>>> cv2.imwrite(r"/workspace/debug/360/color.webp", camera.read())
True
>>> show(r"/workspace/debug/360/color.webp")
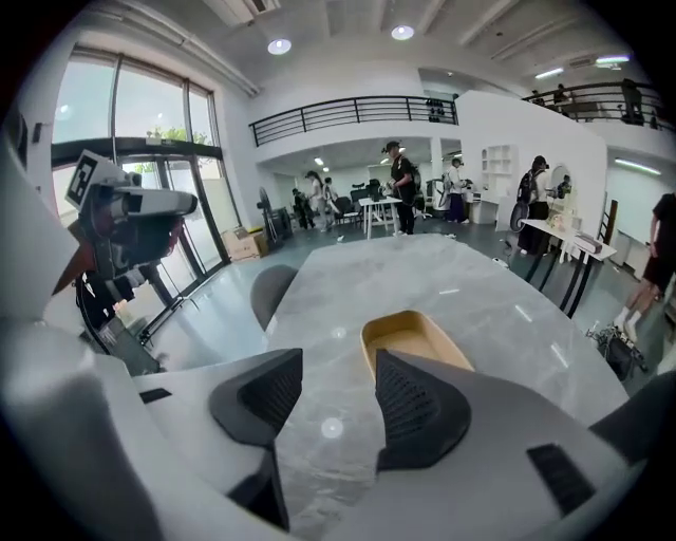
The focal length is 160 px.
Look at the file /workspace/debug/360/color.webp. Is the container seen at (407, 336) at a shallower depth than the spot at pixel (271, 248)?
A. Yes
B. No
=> A
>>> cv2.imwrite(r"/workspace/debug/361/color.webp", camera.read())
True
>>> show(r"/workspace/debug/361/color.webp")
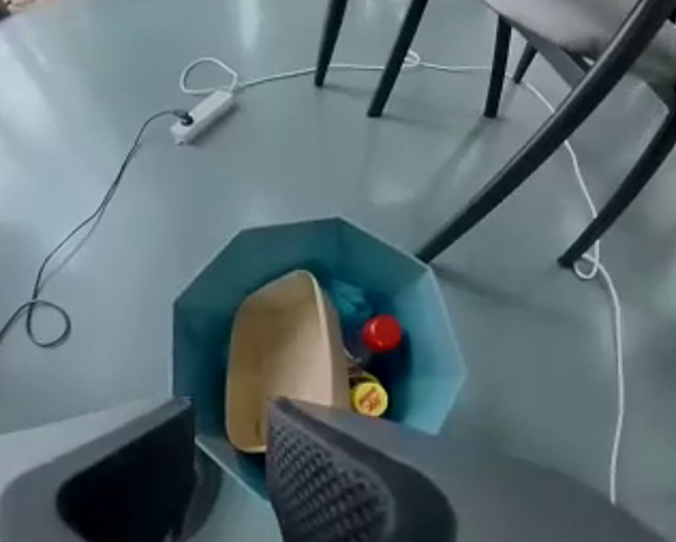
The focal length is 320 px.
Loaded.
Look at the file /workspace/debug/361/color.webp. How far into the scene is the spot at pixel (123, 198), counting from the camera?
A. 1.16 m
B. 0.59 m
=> B
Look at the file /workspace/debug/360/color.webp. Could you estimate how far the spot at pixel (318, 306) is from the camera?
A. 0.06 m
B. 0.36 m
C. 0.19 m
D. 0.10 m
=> B
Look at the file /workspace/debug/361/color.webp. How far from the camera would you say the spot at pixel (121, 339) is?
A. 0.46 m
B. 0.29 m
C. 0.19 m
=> A
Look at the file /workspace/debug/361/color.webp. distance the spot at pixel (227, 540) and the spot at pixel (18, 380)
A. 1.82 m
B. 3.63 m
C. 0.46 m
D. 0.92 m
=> C
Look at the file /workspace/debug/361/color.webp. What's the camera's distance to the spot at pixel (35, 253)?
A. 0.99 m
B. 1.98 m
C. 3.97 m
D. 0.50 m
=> D
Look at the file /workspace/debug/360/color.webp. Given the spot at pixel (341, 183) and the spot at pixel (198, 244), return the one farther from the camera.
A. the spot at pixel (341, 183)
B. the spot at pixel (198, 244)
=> A
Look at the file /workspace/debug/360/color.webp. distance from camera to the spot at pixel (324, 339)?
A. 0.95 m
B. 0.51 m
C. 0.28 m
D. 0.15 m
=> C
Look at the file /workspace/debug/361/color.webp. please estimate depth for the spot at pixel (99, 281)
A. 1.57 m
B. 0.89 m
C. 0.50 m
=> C
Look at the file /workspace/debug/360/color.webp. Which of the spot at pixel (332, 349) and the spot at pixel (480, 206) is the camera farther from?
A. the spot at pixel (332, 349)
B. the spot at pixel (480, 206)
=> B
